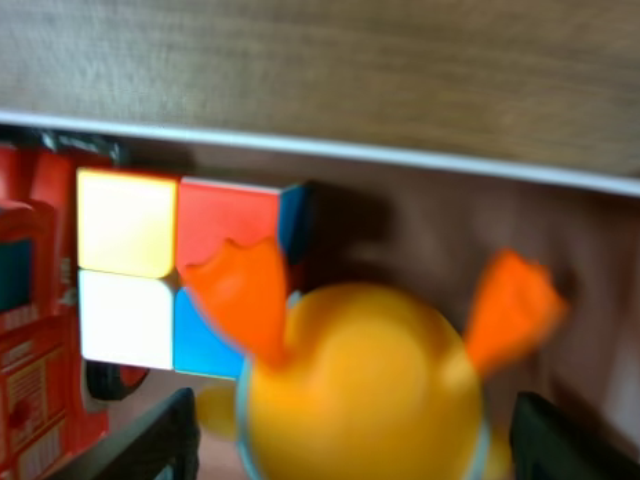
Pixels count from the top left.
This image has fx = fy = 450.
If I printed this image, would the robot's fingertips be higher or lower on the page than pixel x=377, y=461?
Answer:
higher
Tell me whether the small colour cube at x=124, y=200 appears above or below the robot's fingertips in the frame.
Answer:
above
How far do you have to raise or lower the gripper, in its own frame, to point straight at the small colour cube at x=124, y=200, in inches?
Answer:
up: 1.5 in
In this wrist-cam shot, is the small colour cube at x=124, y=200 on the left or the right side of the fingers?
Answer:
left
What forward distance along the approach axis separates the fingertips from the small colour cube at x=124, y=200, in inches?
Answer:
1.1 in
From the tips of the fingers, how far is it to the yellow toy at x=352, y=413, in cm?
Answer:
0.7 cm
